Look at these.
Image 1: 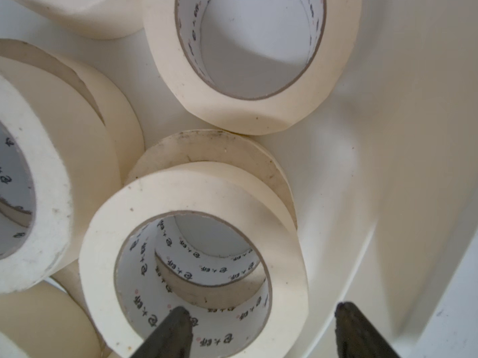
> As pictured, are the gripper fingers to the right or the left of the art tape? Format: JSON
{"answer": "right"}
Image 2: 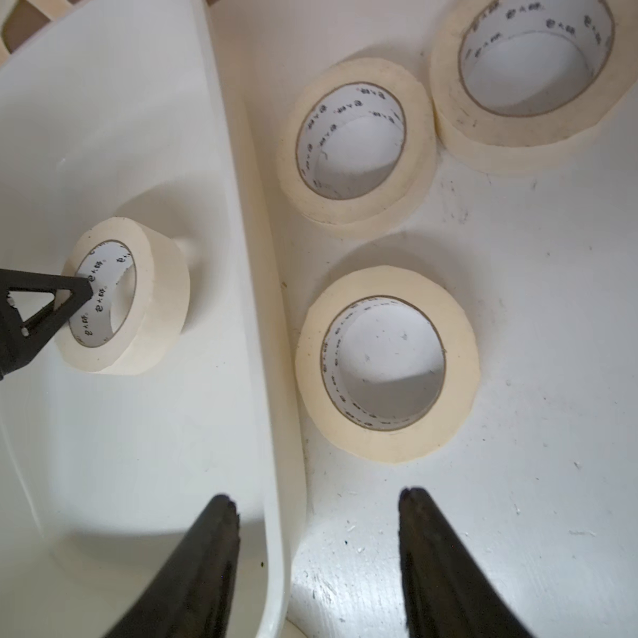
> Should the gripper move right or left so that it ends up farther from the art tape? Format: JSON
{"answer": "left"}
